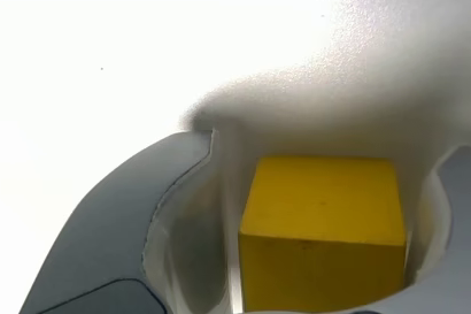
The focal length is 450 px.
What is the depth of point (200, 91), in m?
0.136
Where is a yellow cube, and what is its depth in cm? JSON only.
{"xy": [323, 230], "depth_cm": 10.8}
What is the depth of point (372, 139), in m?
0.132
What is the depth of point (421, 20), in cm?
11.2
